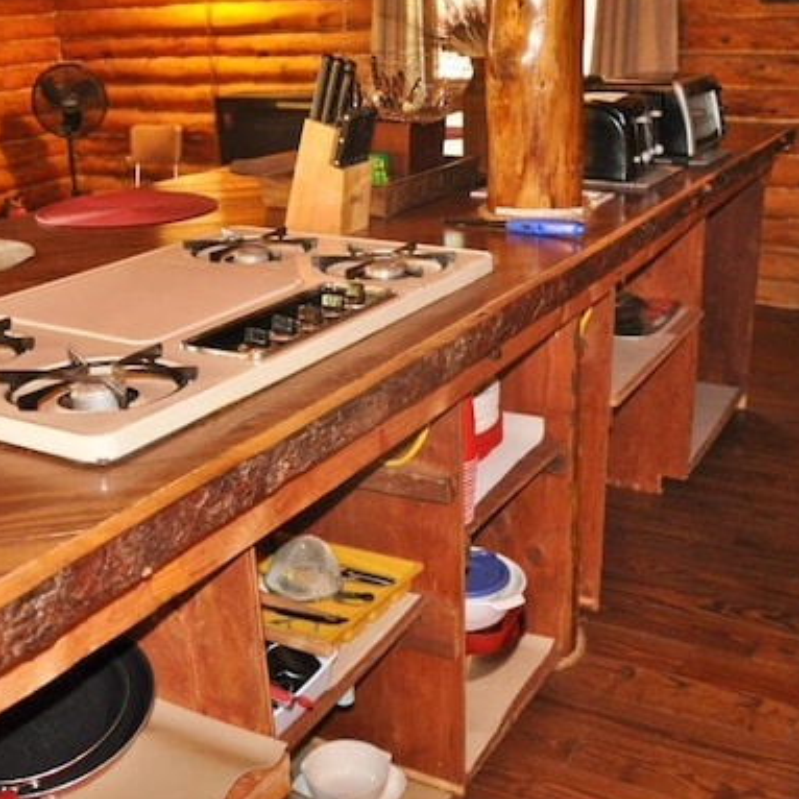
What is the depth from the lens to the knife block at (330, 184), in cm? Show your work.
Opposite edges: (327, 123), (327, 234)
Physical span across the view ~ 21.0 cm
Span in the image = 234 - 123 = 111 px
Focal length ~ 1050 px
Depth = focal length * physical span / span in the image = 1050 * 21.0 / 111 = 198.6 cm
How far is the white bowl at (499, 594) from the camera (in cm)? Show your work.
Opposite edges: (478, 546), (478, 631)
Physical span across the view ~ 16.9 cm
Span in the image = 631 - 546 = 85 px
Depth = focal length * physical span / span in the image = 1050 * 16.9 / 85 = 208.8 cm
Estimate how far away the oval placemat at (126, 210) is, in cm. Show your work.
Opposite edges: (36, 212), (216, 202)
Physical span across the view ~ 39.1 cm
Span in the image = sqrt((216 - 36)**2 + (212 - 202)**2) = 180 px
Depth = focal length * physical span / span in the image = 1050 * 39.1 / 180 = 228.1 cm
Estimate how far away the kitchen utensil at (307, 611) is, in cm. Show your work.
Opposite edges: (260, 598), (348, 620)
Physical span across the view ~ 13.5 cm
Span in the image = sqrt((348 - 260)**2 + (620 - 598)**2) = 91 px
Depth = focal length * physical span / span in the image = 1050 * 13.5 / 91 = 155.8 cm
